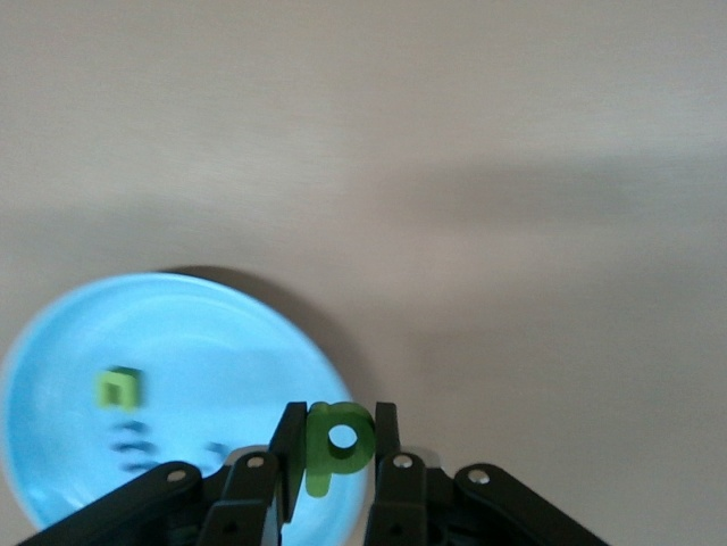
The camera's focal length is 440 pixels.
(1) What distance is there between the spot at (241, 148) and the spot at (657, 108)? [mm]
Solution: 204
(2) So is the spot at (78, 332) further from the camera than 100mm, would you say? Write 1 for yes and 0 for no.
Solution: 1
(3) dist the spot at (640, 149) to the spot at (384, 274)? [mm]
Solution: 139
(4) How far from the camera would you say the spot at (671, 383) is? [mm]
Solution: 234
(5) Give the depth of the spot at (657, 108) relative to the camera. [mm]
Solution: 207
